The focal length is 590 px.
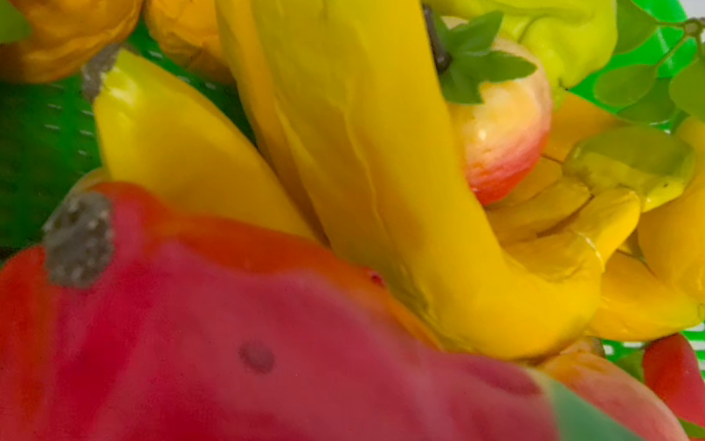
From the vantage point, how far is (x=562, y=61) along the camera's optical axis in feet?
0.704

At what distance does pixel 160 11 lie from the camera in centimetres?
15.9

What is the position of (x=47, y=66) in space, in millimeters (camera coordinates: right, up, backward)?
(-82, 38, -142)

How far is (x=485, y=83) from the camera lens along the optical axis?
16.7 cm

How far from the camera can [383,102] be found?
0.114 metres

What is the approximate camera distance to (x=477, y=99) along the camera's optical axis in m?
0.166

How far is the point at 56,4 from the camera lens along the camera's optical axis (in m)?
0.129

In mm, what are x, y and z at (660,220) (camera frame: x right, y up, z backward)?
(105, 3, -231)

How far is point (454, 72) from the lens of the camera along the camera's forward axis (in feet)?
0.545

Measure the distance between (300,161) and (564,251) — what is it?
101mm

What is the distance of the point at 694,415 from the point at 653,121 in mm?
108

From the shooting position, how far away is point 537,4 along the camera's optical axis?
211mm

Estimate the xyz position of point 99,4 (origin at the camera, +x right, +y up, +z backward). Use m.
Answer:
(-0.065, 0.052, -0.137)

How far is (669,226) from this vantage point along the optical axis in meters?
0.230
